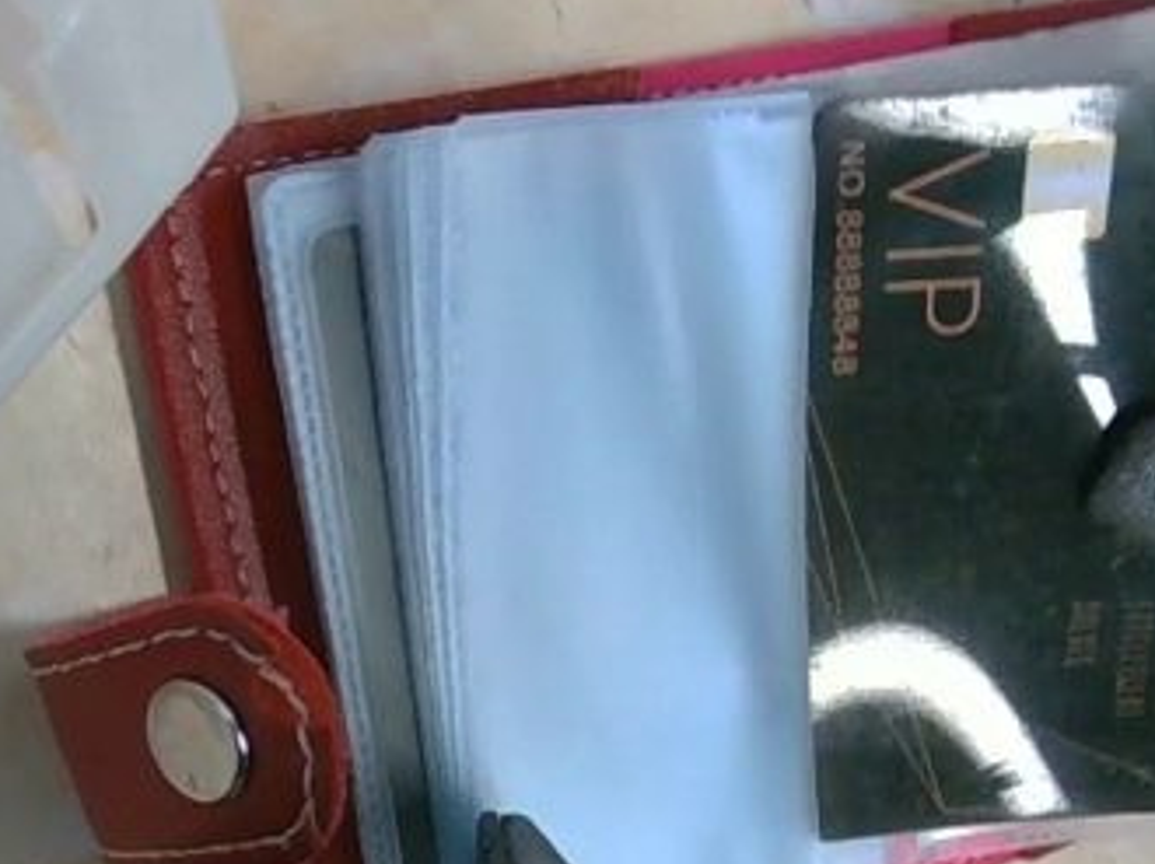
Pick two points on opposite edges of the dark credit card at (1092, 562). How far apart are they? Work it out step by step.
True span ≈ 8.3 cm
Edge pixels: (1092, 92), (1092, 816)
Span in the image = 816 - 92 = 724 px
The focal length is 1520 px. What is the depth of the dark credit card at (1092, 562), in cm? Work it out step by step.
Depth = focal length · true span / span in the image = 1520 · 8.3 / 724 = 17.4 cm
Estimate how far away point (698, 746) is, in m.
0.165
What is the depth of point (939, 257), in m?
0.161
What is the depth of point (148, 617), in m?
0.127
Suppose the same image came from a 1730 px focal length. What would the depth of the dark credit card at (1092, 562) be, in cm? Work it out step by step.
Depth = focal length · true span / span in the image = 1730 · 8.3 / 724 = 19.8 cm
